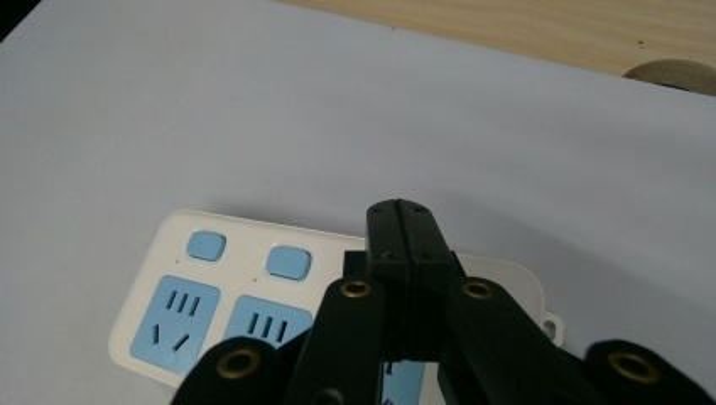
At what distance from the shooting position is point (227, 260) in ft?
0.501

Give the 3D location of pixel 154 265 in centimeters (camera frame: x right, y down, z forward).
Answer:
(-9.1, 2.9, 16.4)

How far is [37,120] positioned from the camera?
300mm

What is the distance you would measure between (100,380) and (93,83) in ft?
0.770

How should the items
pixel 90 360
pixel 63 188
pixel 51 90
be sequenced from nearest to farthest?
1. pixel 90 360
2. pixel 63 188
3. pixel 51 90

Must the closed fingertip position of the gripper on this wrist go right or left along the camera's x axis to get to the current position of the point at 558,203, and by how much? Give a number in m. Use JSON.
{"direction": "right", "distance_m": 0.073}

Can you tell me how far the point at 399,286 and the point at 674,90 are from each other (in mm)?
159

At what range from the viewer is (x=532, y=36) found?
0.195 meters

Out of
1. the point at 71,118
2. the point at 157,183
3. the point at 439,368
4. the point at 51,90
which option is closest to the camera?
the point at 439,368

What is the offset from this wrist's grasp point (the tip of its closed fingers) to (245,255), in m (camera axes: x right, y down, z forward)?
(-0.055, 0.015, 0.039)

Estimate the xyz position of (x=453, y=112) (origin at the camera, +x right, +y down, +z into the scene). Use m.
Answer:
(0.047, -0.044, 0.181)

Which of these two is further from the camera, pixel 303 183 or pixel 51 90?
pixel 51 90

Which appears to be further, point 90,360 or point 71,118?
point 71,118

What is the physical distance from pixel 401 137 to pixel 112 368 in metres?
0.186

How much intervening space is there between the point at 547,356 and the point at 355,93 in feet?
0.577

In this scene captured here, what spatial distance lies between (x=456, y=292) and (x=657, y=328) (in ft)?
0.334

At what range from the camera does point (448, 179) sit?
16.8cm

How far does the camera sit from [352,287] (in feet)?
0.237

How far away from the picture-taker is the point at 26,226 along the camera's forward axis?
0.249m

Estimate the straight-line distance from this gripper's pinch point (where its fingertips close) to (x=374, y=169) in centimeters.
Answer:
7.4

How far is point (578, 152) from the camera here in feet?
0.503

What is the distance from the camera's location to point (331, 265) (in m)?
0.137

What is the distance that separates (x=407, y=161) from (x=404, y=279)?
0.110 meters

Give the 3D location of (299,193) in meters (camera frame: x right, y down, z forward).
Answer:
(-0.030, -0.005, 0.191)

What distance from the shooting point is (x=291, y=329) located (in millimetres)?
132

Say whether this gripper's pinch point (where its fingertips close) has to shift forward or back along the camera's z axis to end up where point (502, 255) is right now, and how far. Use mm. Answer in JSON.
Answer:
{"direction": "forward", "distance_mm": 37}

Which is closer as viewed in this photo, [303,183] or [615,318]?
[615,318]
